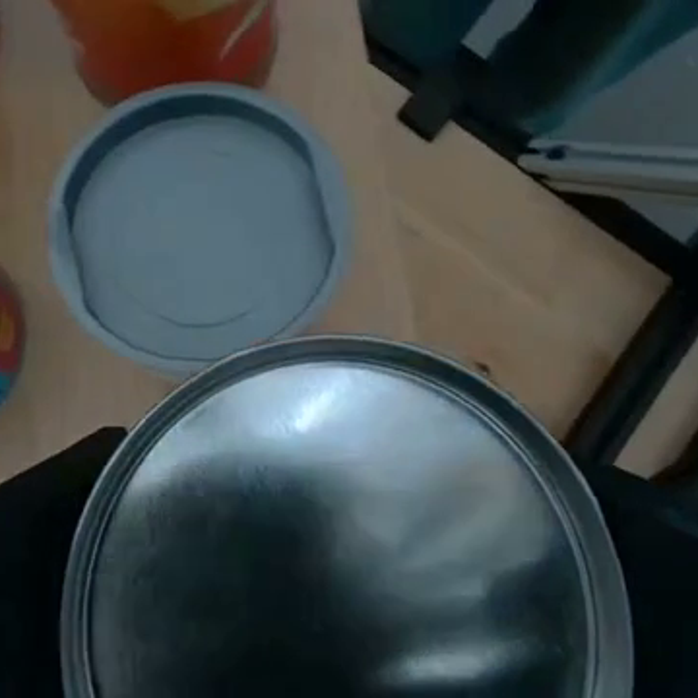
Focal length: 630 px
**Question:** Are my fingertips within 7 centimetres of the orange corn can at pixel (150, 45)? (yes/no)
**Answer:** no

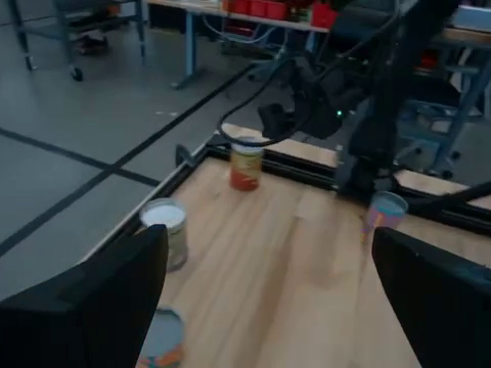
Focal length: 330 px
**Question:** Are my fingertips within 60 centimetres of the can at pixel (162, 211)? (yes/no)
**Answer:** yes

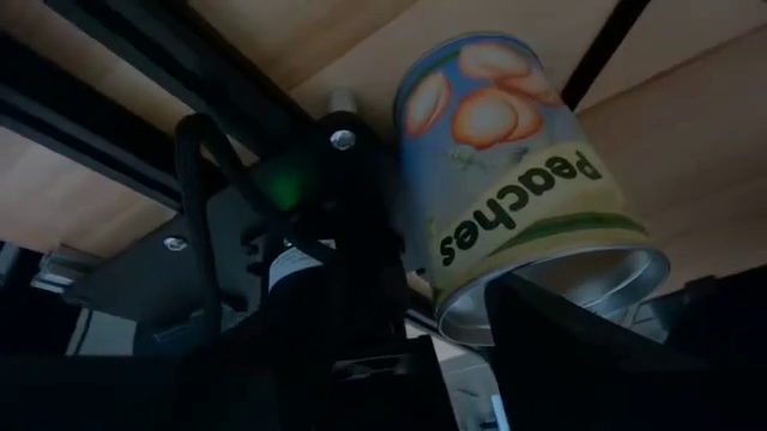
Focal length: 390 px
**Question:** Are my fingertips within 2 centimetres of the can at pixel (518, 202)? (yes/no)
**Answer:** no

